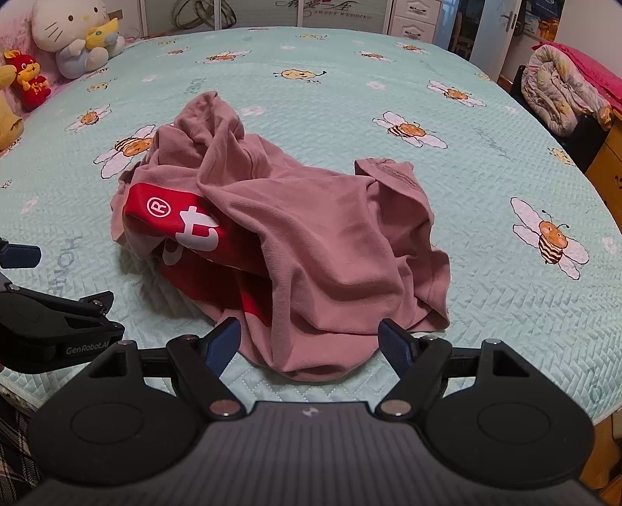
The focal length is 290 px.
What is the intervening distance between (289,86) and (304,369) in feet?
2.07

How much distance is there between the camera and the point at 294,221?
0.742ft

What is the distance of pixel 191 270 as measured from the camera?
26.6 centimetres

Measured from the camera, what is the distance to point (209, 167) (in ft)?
0.72

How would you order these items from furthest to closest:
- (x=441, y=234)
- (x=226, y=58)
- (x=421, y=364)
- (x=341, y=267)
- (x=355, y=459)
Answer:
(x=226, y=58) > (x=441, y=234) > (x=341, y=267) > (x=421, y=364) > (x=355, y=459)

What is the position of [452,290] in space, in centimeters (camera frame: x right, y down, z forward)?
(15.4, 4.2, 29.3)

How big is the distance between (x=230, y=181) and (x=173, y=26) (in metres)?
2.63

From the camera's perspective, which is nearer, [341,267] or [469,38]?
[341,267]

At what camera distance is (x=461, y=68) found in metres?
0.94

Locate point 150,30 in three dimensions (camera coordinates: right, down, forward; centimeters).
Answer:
(-144.7, -197.4, 169.6)

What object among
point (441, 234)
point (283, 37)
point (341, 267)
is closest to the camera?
point (341, 267)

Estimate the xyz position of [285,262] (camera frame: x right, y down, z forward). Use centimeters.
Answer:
(-1.9, 0.6, 19.7)

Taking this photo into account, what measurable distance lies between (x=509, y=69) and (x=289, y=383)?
114.33 inches

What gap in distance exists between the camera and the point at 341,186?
0.29 meters

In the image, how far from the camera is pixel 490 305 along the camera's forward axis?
283 millimetres

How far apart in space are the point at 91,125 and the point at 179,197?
0.60 metres

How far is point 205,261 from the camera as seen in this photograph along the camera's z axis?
0.873ft

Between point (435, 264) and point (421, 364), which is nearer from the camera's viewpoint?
point (421, 364)

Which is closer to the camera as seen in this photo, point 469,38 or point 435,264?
point 435,264

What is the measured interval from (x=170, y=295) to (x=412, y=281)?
240 millimetres

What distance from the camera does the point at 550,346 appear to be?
0.25m

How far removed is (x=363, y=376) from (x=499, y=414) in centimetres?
20.0

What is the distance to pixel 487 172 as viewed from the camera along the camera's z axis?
0.45 metres
